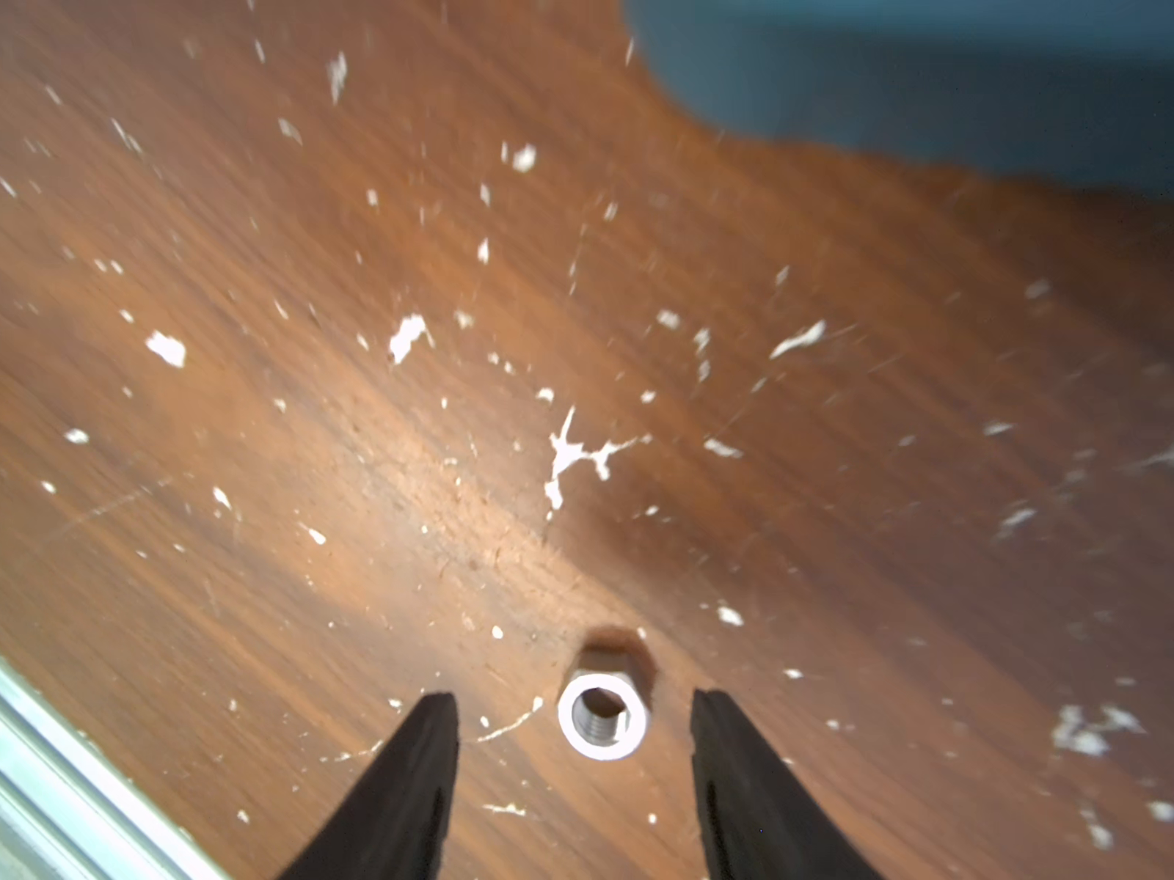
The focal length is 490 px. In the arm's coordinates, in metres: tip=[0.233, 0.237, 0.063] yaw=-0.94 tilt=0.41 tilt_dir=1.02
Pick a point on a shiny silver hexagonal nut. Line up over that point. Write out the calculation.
Shiny silver hexagonal nut: at (601, 707)
Where the gripper would land: (600, 618)
Offset right in the picture ≈ 0.001 m
Offset up in the picture ≈ -0.023 m
Picture right, in the arm's axes = (cos(yaw), sin(yaw)) = (cos(-0.94), sin(-0.94)) = (0.590, -0.808)
Picture up, in the arm's axes = (-sin(yaw), cos(yaw)) = (0.808, 0.590)
Move = offset right × picture right + offset up × picture up = 0.001 × (0.590, -0.808) + (-0.023) × (0.808, 0.590) = (-0.018, -0.014) m
Goal = tip + move = (0.233, 0.237) + (-0.018, -0.014) = (0.215, 0.223) m
Length of the move = √((-0.018)² + (-0.014)²) = 0.023 m
Lined up before moving (within 0.02 m)? 0.023 ≥ 0.02, so no
